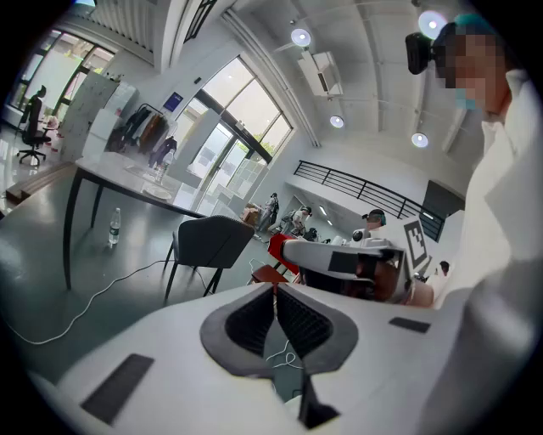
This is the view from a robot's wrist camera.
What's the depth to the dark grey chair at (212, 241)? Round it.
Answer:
Around 0.7 m
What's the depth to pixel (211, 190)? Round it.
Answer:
Around 4.0 m
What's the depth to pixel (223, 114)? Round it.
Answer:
Around 3.2 m
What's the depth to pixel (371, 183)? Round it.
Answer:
Around 3.9 m
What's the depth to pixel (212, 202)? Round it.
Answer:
Around 1.1 m
